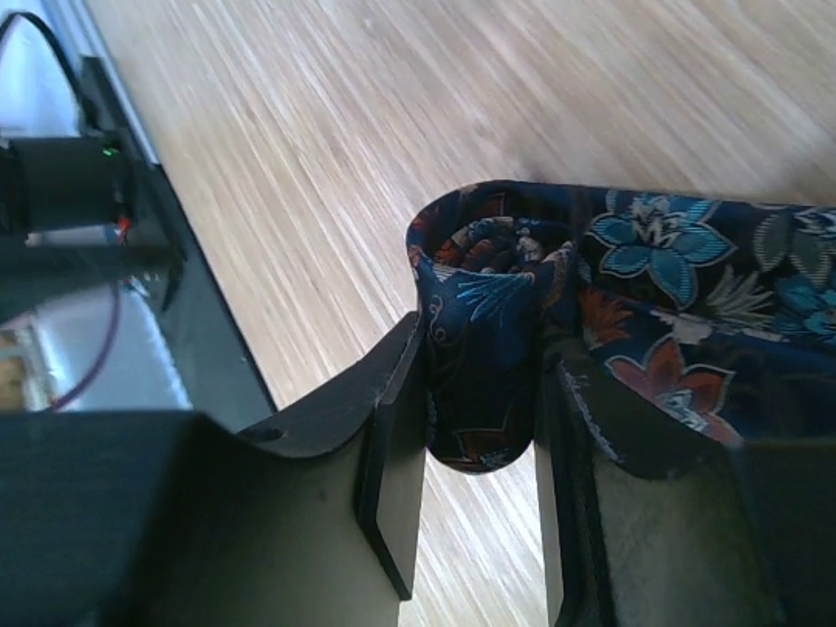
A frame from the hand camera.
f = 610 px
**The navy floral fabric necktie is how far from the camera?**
Around 12.8cm.

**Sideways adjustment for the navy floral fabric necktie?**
5.8cm to the right.

